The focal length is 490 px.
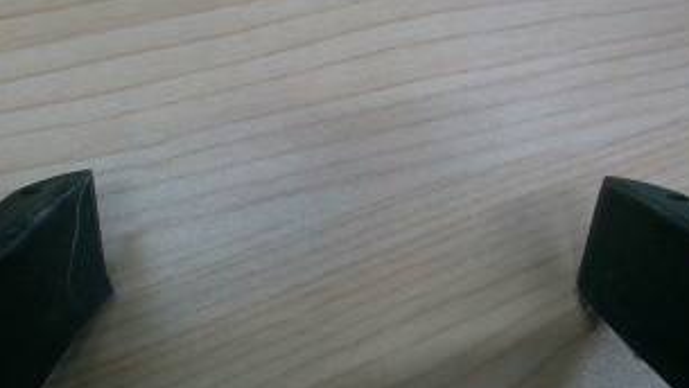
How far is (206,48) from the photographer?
0.118 m

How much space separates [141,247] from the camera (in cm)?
9.8

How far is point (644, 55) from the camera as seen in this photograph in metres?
0.128

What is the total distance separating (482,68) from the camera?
0.122 meters

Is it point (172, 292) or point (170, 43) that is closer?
point (172, 292)

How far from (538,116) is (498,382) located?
2.37 inches

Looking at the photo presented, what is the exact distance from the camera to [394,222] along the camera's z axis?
10.5 cm

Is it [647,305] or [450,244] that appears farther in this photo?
[450,244]

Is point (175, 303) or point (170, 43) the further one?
point (170, 43)

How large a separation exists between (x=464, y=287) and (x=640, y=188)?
1.47 inches

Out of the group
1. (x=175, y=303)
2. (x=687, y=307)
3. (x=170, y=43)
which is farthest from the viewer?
(x=170, y=43)

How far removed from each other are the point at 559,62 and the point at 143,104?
101 mm

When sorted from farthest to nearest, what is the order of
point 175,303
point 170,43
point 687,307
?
point 170,43, point 175,303, point 687,307

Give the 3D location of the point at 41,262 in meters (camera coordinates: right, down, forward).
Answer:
(-0.043, 0.010, 0.066)

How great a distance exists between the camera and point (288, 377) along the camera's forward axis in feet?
0.302

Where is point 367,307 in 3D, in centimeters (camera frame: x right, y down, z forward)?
(0.4, 2.2, 9.8)

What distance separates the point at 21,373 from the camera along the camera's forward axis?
0.202 feet

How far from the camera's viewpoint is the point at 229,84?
11.5 cm

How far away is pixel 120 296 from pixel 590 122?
0.362 feet

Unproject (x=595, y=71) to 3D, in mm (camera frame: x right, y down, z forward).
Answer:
(61, -30, 124)

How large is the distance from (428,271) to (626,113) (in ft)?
0.206

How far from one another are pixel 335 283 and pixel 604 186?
0.050m

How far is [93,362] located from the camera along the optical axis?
0.089 m
